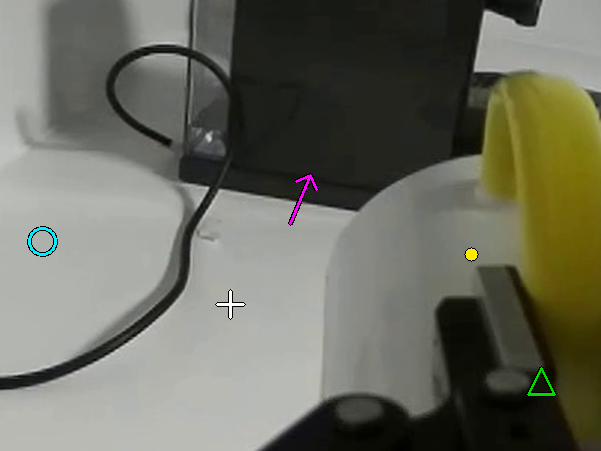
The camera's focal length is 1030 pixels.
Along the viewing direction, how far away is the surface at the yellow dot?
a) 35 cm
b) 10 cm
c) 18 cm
c
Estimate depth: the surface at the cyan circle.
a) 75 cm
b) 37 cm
a
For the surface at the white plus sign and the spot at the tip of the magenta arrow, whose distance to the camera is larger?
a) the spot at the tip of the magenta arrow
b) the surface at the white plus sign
a
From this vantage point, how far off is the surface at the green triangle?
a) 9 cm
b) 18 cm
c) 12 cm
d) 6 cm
c
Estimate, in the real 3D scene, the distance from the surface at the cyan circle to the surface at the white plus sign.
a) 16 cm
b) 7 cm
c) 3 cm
a
